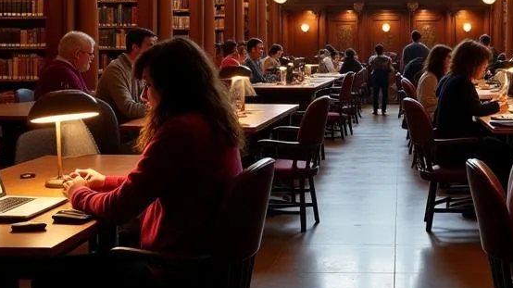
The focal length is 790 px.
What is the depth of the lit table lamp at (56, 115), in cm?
263.5
